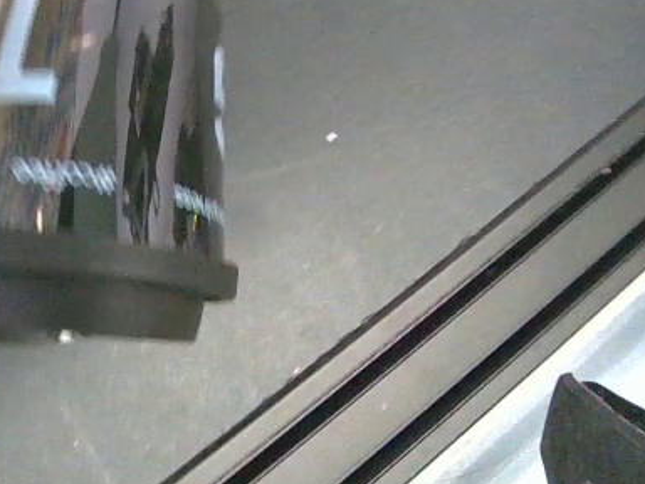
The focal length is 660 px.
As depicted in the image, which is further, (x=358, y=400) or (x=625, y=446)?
(x=358, y=400)

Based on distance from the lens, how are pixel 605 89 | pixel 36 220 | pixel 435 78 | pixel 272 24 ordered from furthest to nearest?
pixel 605 89
pixel 435 78
pixel 272 24
pixel 36 220

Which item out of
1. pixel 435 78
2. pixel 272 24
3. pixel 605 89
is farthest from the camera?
pixel 605 89

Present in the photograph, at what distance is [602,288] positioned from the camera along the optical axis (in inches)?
11.51

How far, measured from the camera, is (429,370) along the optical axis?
264 mm

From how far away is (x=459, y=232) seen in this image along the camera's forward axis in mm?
268

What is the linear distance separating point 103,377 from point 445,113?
0.16 m

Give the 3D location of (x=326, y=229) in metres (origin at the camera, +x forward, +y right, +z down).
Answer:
(0.248, 0.001, -0.005)

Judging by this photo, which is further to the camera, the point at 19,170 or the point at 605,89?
the point at 605,89

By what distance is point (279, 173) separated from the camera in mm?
241

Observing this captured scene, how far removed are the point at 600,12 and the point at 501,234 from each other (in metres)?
0.11

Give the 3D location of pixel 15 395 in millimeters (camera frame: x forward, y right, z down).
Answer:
(213, -102, 51)

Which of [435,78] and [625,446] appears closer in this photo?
[625,446]

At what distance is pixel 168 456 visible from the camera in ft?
0.76

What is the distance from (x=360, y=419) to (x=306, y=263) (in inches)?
2.45

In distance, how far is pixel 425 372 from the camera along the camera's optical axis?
26.3cm

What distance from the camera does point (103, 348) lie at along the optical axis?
0.22 m

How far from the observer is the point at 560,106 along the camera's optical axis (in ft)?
0.93

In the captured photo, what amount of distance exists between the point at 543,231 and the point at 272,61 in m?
0.13

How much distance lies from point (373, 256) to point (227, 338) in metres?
0.06

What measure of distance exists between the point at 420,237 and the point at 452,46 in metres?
0.08

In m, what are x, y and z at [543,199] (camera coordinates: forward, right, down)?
(0.281, 0.090, -0.018)

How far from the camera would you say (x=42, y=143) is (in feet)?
0.46
